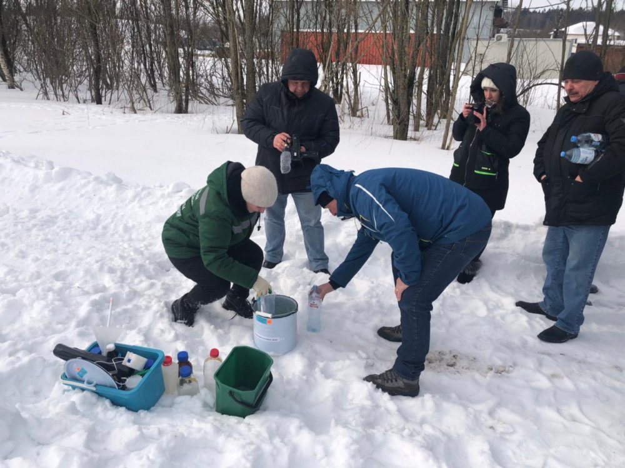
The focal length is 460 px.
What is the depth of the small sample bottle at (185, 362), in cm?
253.5
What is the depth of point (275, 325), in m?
2.895
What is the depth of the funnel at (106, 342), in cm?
241.6
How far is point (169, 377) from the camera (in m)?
2.471
